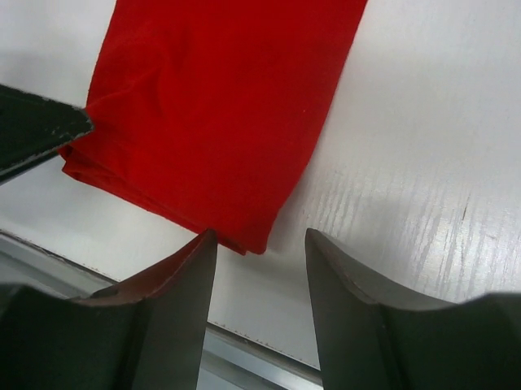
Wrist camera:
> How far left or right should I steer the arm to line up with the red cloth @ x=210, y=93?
2.8 cm to the left.
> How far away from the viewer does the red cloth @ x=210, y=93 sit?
18.4 cm.
